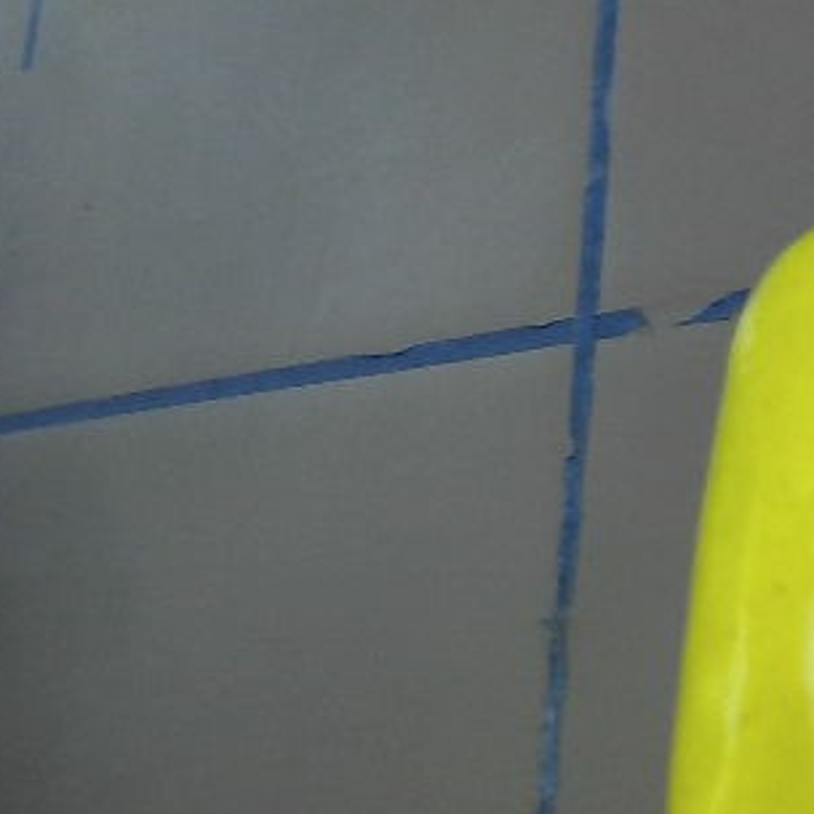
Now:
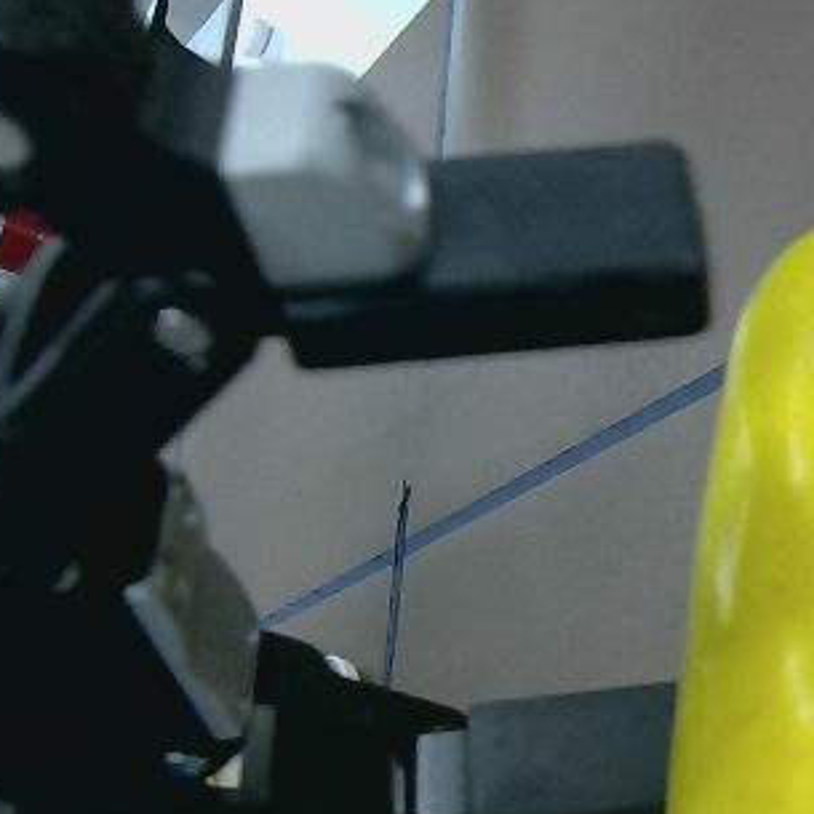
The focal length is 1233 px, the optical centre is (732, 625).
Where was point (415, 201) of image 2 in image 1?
moved
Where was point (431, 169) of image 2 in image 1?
moved
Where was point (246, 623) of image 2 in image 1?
out of view
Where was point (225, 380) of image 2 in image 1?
moved
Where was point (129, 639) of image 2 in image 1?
out of view
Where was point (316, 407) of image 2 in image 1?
out of view
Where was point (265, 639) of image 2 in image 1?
out of view
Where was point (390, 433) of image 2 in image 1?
out of view
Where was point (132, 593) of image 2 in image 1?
out of view
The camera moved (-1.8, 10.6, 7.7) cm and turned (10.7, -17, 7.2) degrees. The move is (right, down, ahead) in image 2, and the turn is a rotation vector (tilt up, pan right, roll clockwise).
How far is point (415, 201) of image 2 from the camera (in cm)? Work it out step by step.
Same point in image 1: it moved, so can't triangulate
Depth by eye: about 10.7 cm
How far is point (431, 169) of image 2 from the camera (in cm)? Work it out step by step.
Same point in image 1: it moved, so can't triangulate
Depth by eye: about 11.2 cm
